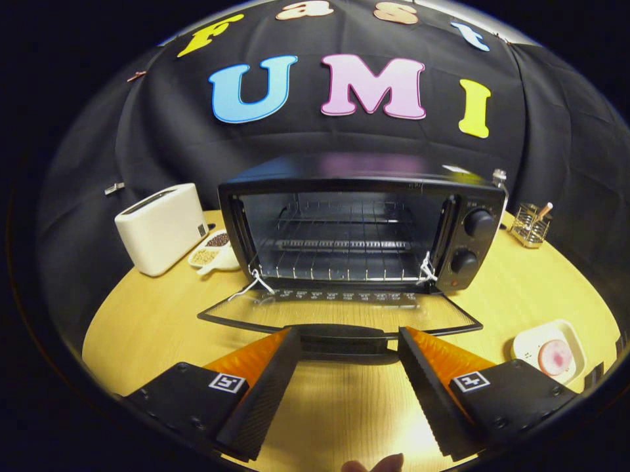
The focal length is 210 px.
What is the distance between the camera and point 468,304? about 9.7 inches
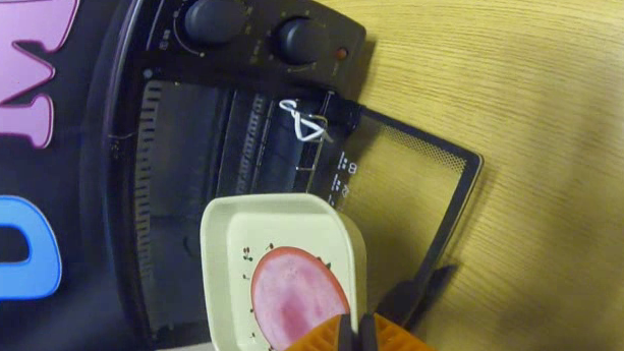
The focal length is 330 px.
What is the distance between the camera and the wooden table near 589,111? about 5.2 inches
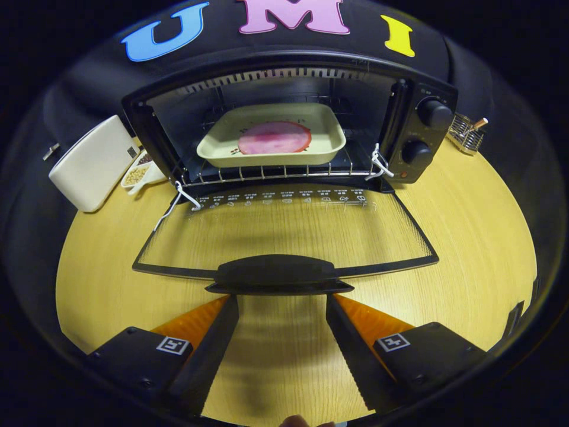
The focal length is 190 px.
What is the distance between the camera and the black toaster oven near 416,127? about 5.4 inches
